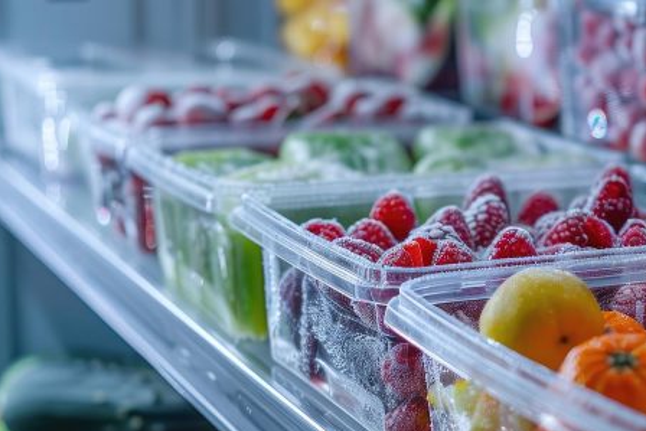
Operator: If I'm looking through this camera, how far away is the fruit in plastic box near (541, 314)? Answer in meters. Just the number.
Robot: 0.969
Operator: How broad is the fruit in plastic box near (541, 314)? Answer in meters. Just the number.
Robot: 0.055
